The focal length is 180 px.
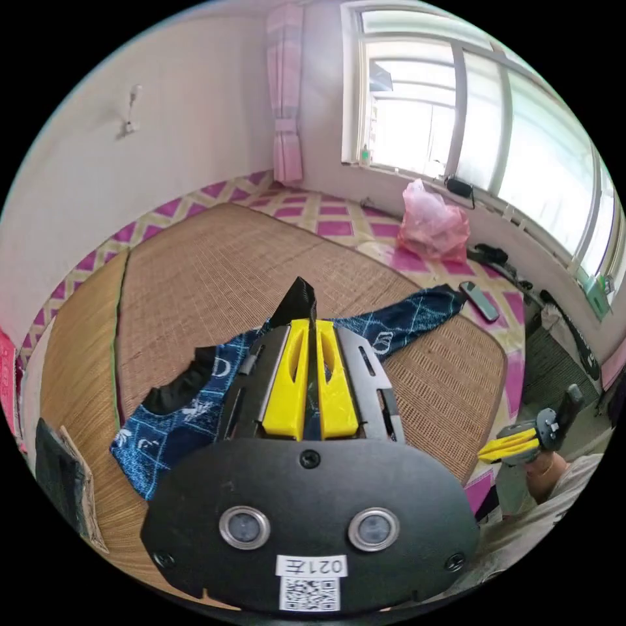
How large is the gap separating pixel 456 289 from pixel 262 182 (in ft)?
6.397

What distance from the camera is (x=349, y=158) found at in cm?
113.3

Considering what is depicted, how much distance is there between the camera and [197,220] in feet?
3.716

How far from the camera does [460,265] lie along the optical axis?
2.275 feet

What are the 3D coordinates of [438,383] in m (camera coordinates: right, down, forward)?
(0.284, 0.150, 0.356)

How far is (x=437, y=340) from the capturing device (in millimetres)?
431

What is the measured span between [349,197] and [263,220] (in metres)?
0.758

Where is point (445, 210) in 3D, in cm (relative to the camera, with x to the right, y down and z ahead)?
(57.4, -47.7, 61.1)

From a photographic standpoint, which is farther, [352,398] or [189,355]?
[189,355]

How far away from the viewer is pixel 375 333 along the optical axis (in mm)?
437

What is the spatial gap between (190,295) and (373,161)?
1.592 m

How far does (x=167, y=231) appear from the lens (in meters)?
1.087

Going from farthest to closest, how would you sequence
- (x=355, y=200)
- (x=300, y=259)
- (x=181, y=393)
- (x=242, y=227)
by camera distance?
(x=355, y=200)
(x=242, y=227)
(x=300, y=259)
(x=181, y=393)

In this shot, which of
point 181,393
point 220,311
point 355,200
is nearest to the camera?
point 181,393

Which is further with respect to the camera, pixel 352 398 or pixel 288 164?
pixel 288 164

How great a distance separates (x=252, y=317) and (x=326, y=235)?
0.560 metres

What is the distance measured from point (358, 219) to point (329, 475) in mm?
1173

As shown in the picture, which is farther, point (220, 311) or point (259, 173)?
point (259, 173)

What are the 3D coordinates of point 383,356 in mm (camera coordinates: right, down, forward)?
(149, 84, 389)

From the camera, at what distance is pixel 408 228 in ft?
2.333

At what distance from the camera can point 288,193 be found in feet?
4.833

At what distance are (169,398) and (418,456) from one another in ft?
1.611

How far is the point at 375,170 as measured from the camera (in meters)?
1.021
